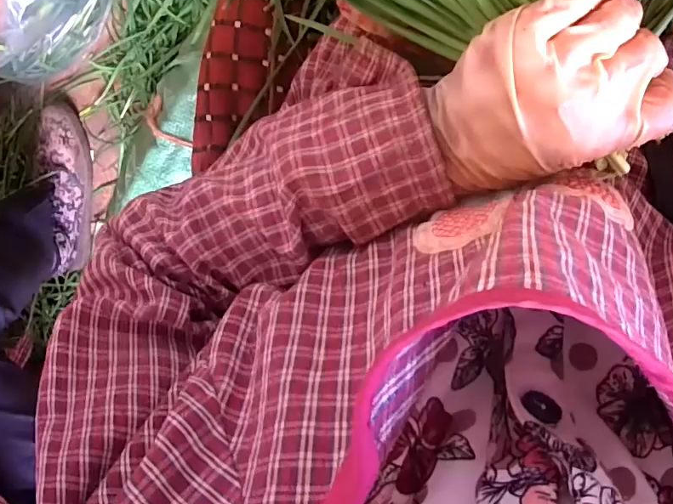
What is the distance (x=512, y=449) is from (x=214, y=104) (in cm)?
35.8

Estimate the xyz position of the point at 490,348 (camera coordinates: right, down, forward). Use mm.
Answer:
(57, 37, 192)

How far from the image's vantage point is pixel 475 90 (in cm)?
21.0

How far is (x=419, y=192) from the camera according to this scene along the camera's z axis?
0.247 m

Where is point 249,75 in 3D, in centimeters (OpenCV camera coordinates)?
(-7.6, -13.7, 40.4)

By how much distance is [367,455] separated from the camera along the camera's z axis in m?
0.116

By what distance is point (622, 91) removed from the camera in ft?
0.587

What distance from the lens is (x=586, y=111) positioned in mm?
184

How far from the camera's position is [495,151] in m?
0.222

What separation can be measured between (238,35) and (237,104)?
0.056 metres

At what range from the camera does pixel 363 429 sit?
11.8 cm

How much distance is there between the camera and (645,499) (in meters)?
0.125

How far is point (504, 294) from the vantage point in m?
0.111

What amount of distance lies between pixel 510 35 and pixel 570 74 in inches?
1.15

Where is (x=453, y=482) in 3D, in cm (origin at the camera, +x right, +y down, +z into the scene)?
(3.1, 7.2, 14.8)
